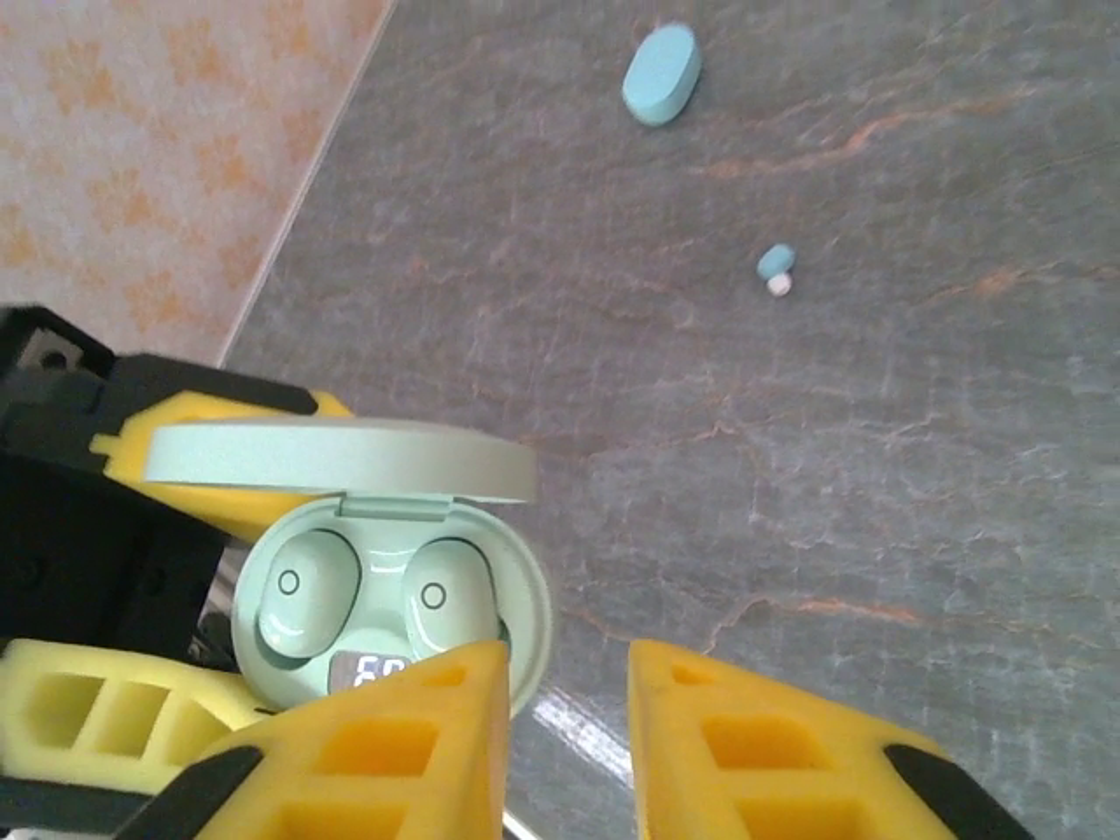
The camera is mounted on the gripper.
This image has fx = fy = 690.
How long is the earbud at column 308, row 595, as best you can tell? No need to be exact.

Along its longest axis, the earbud at column 308, row 595 measures 2 cm.

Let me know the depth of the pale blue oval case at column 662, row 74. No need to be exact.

The z-distance from the camera to the pale blue oval case at column 662, row 74 is 43 cm.

